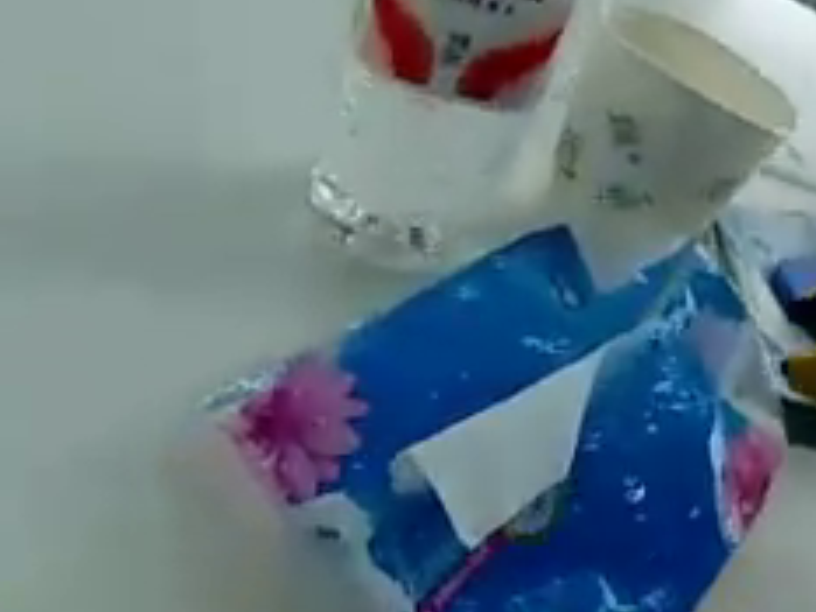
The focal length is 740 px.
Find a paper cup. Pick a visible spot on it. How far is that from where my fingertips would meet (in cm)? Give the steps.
Where the fingertips would meet: pixel (438, 605), depth ≈ 12.4 cm
Paper cup: pixel (670, 117), depth ≈ 21.1 cm
Forward = object depth − fingertip depth = 21.1 − 12.4 = 8.7 cm
Right of the fingertips ≈ 6.8 cm
Down from the fingertips ≈ -11.2 cm
Straight-line distance = √(forward² + right² + down²) = √(8.7² + 6.8² + (-11.2)²) = 15.7 cm
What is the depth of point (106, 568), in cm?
13.8
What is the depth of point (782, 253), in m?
0.28
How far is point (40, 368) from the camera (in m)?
0.16
